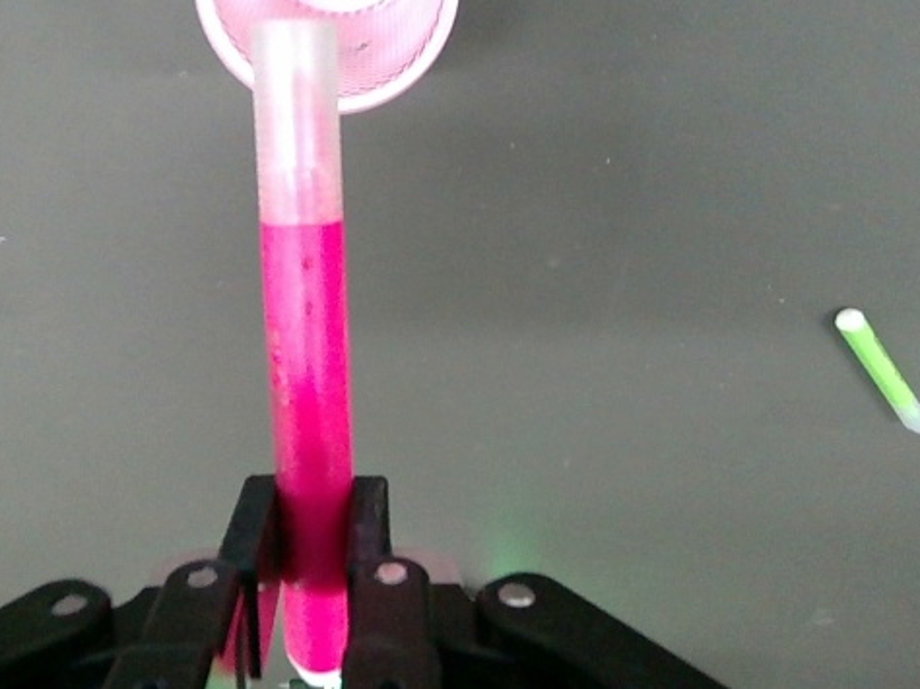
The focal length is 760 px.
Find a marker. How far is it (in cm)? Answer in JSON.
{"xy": [305, 358], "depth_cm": 14.1}
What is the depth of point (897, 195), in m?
0.413
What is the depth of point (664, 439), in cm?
53.7
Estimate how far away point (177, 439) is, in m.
0.540
